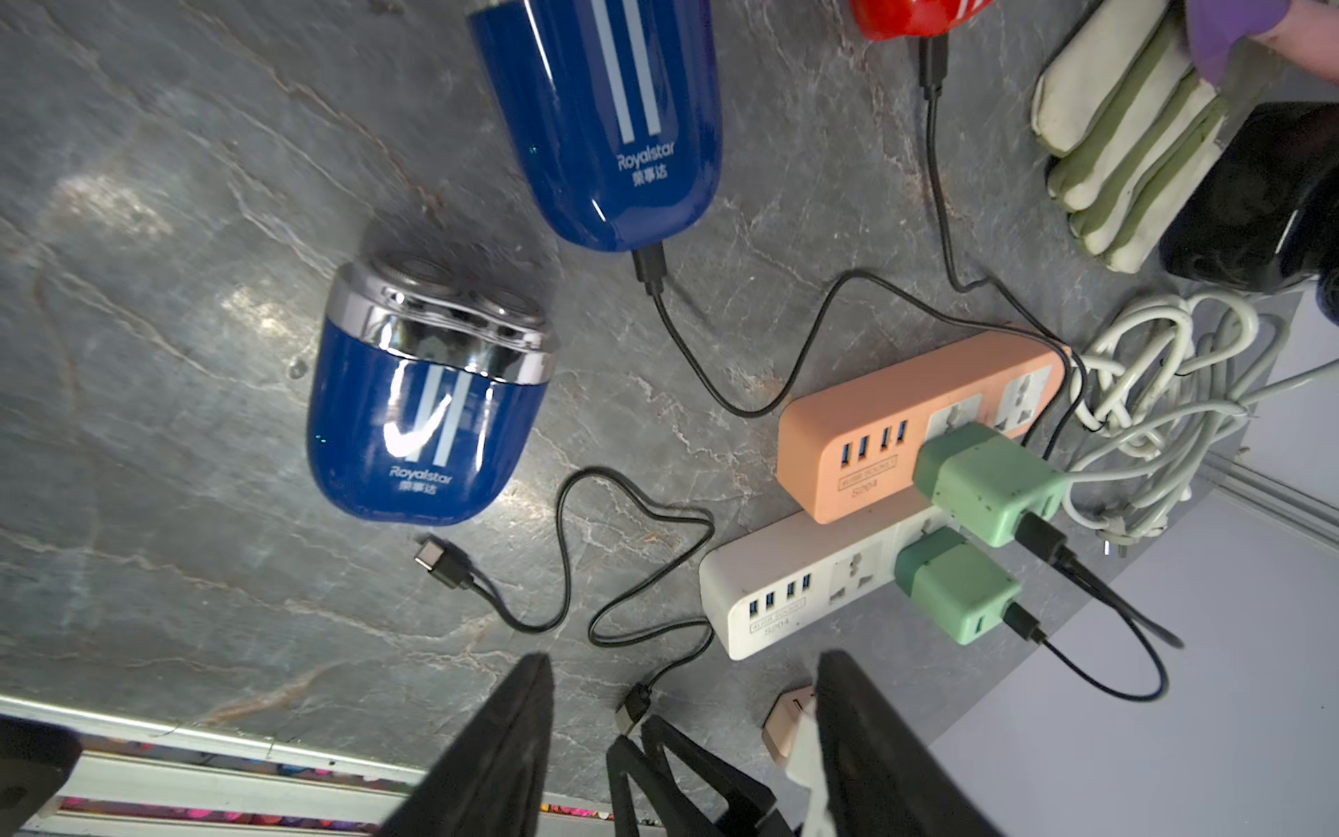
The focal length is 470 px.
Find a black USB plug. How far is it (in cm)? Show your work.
Position in the image: (439, 556)
Endpoints: (421, 546), (474, 581)
Size in pixels = sqrt((474 - 421)^2 + (581 - 546)^2) = 64 px
Physical size ≈ 2.4 cm
Depth = focal length * physical size / size in pixels = 470 * 2.4 / 64 = 17.6 cm
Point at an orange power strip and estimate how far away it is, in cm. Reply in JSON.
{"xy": [858, 428], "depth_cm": 20.1}
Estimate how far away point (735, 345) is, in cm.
19.2
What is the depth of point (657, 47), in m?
0.106
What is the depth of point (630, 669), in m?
0.265
